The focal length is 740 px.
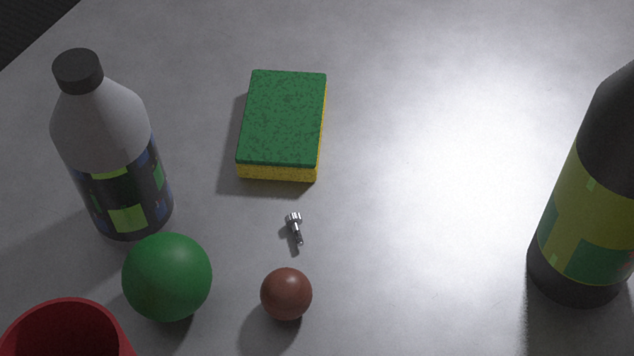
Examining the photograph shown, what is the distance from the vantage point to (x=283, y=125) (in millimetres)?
643

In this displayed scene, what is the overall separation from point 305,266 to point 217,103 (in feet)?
0.631

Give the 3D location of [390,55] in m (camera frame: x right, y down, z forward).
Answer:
(0.072, -0.120, 0.726)

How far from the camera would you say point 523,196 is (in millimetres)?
628

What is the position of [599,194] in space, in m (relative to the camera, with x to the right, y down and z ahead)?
(0.175, 0.010, 0.459)

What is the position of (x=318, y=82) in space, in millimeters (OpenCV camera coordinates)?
(2, -87, 671)

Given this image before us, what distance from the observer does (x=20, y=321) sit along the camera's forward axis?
46.3 cm

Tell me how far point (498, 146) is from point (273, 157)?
20.1 cm

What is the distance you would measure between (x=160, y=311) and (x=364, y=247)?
171 millimetres

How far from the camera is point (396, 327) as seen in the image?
0.562m

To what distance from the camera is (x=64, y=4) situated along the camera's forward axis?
2.078 m

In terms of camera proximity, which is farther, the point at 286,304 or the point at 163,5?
the point at 163,5

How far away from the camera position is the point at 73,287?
0.586 m

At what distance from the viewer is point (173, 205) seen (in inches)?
24.06

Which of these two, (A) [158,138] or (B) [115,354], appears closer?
(B) [115,354]

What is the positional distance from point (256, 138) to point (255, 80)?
0.066m

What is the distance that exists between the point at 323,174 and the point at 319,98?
2.72 inches

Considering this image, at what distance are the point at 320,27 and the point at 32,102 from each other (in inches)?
11.33

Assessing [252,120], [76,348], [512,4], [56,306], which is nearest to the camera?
[56,306]

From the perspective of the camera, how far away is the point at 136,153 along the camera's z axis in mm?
519

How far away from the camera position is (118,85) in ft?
1.673

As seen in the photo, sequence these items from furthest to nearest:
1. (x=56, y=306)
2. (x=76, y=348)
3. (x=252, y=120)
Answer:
(x=252, y=120)
(x=76, y=348)
(x=56, y=306)
